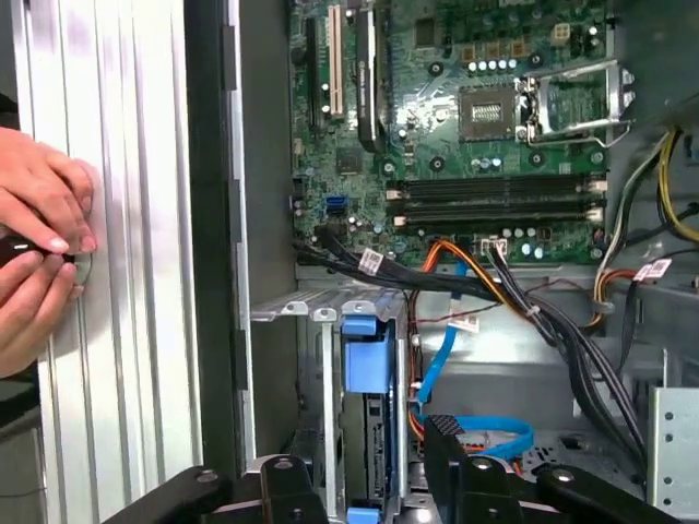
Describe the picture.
An open computer case shows a motherboard, bundled cables and a drive bay, with a person's hands at the left and black gripper parts along the bottom edge.
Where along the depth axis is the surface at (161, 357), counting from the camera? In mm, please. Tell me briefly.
That's 425 mm.
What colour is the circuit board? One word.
Green
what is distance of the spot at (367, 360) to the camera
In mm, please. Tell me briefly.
223 mm, roughly.
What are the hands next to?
The hands are next to a ridged silver metal panel.
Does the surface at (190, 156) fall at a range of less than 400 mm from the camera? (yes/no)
yes
